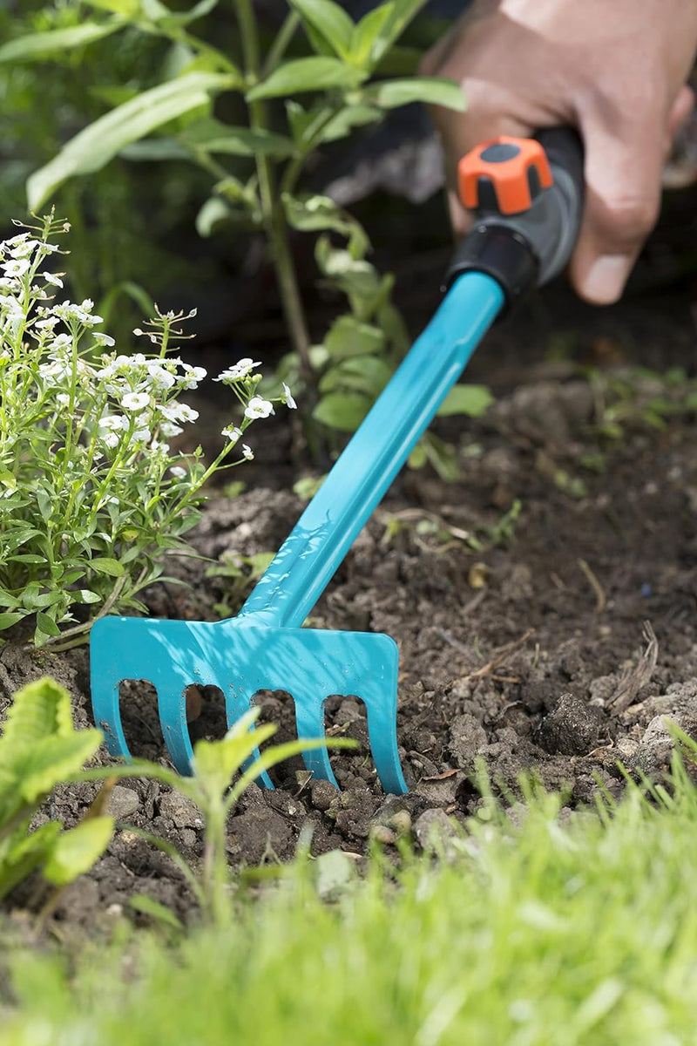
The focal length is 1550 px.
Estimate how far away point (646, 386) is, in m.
0.70
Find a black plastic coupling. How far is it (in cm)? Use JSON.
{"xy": [497, 260], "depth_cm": 54.4}
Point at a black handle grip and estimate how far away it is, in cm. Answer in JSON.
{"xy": [537, 213], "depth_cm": 55.2}
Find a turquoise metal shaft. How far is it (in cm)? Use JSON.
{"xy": [372, 457], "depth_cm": 48.1}
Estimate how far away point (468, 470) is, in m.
0.62
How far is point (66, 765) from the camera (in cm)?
37.4
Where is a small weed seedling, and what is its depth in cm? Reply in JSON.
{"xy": [216, 800], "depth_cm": 37.8}
